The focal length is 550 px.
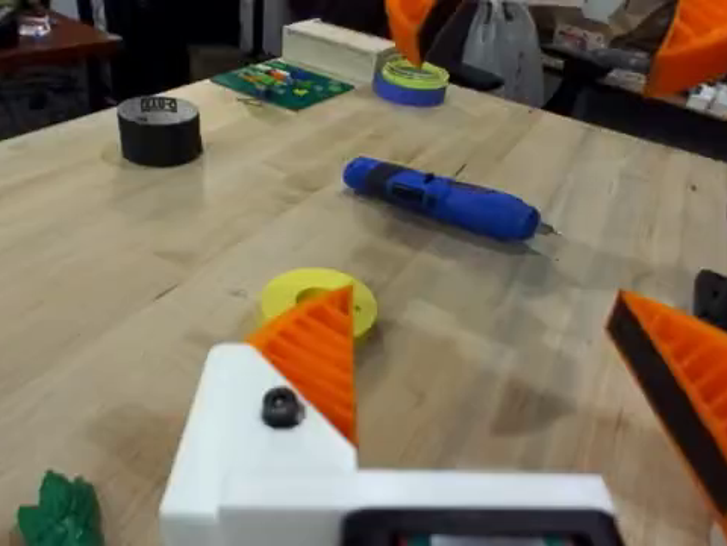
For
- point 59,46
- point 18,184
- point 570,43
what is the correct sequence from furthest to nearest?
point 570,43 > point 59,46 > point 18,184

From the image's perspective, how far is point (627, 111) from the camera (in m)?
1.86

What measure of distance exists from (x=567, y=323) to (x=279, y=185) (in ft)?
1.07

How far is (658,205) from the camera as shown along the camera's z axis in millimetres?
693

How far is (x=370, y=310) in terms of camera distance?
42.1 cm

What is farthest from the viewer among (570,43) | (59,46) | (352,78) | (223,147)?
(570,43)

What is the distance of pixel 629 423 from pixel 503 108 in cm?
66.3

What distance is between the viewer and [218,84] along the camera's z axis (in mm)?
834

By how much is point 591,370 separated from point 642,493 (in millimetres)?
105

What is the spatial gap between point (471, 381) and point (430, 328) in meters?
0.06

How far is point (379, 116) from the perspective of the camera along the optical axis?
0.82 m

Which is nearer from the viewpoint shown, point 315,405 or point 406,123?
point 315,405

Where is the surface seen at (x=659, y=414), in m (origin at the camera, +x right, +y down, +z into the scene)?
(0.090, 0.043, 0.169)

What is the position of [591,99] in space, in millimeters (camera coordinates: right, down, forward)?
(780, -594, 1908)

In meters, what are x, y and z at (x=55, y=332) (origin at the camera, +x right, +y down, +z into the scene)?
(-0.214, 0.042, 0.379)

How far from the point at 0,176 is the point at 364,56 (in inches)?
22.93

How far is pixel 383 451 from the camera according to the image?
0.34 meters

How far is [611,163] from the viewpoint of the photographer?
2.599ft

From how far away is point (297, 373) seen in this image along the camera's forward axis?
155 mm

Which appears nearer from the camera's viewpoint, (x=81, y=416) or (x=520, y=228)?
(x=81, y=416)

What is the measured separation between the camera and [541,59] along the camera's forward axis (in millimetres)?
1793

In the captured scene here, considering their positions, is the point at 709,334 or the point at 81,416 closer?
the point at 709,334

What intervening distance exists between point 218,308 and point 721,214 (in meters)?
0.63
